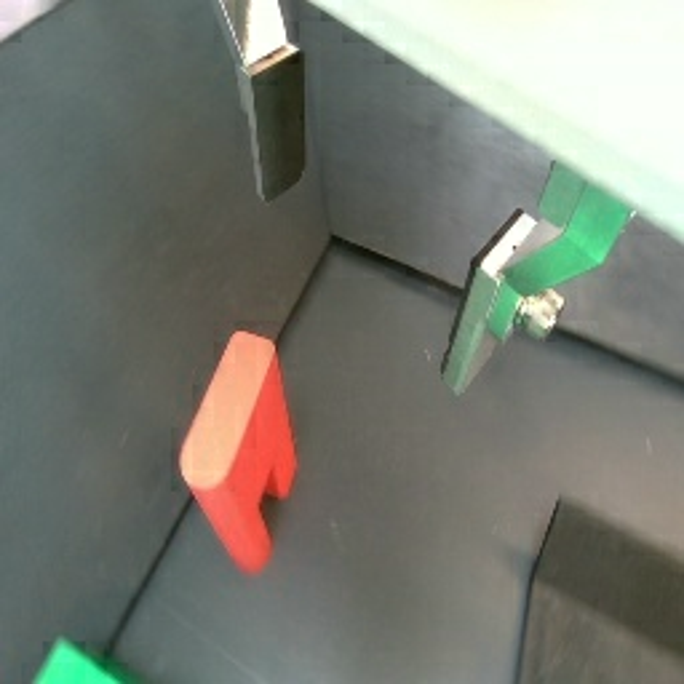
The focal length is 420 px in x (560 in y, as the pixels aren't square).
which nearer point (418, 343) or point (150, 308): point (150, 308)
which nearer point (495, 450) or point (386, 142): point (495, 450)
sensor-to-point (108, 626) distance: 23.2 centimeters
